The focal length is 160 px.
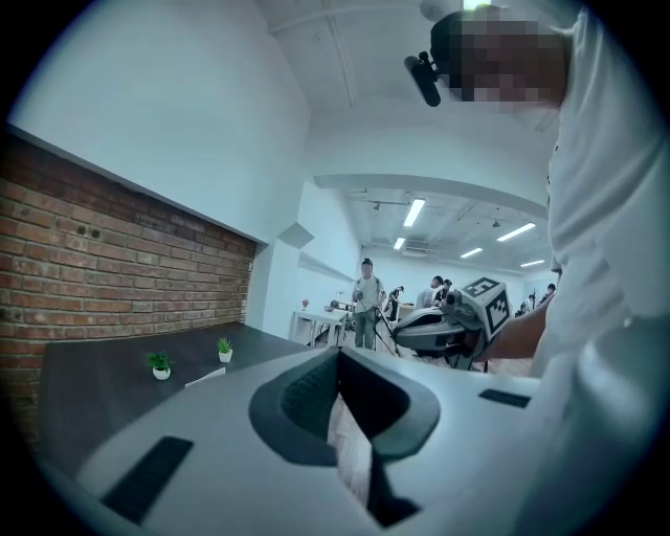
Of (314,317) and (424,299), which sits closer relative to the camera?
(314,317)

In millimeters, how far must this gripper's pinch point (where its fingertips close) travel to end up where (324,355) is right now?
20

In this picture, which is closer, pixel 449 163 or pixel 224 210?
pixel 224 210

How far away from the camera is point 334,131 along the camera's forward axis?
1.320 meters

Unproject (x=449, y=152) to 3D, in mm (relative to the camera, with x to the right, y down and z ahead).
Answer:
(1014, -1046, 1031)

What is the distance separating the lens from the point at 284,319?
1.392 meters

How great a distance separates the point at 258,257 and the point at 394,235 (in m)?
4.252

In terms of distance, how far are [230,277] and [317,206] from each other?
994 millimetres

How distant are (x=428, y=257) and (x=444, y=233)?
2.948 feet

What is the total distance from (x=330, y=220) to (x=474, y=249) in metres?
4.532

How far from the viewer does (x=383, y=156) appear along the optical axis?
116.7cm

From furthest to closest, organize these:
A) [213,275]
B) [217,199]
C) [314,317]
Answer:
[314,317]
[213,275]
[217,199]

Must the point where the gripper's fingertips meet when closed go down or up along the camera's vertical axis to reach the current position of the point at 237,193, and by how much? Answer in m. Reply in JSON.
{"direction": "up", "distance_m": 0.517}

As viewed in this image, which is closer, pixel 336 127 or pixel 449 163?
pixel 449 163

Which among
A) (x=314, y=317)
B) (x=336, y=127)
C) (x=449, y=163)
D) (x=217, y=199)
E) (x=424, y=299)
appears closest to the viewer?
(x=217, y=199)

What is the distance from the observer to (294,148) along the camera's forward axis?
1.255 m

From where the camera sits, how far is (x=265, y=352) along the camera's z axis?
74.3cm

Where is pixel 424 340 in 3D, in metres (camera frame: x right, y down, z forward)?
(0.128, 0.103, 0.199)

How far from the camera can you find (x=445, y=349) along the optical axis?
200 millimetres

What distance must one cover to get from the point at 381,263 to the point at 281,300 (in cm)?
401.5

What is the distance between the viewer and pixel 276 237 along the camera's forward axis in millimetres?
1179

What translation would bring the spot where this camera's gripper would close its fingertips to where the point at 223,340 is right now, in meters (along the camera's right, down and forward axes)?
(-0.494, 0.257, 0.456)

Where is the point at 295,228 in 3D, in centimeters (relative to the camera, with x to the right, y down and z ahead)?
(-32.1, -32.6, 122.1)

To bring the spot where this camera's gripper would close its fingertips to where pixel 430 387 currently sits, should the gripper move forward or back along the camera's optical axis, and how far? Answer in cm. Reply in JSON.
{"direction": "back", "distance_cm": 6.2}

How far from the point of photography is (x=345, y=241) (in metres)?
3.505

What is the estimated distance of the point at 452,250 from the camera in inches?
173.96

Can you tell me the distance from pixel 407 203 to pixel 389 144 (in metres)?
2.031
